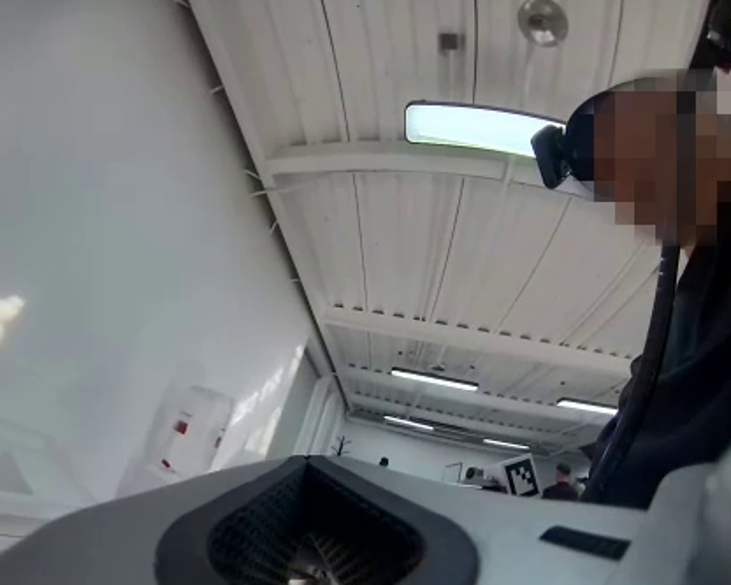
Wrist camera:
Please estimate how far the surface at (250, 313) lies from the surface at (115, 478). 1505 mm
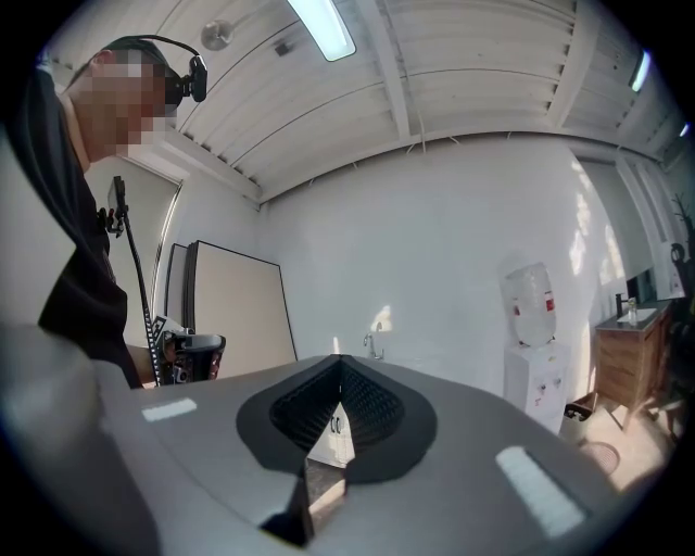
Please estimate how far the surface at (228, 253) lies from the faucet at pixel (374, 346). 1492 mm
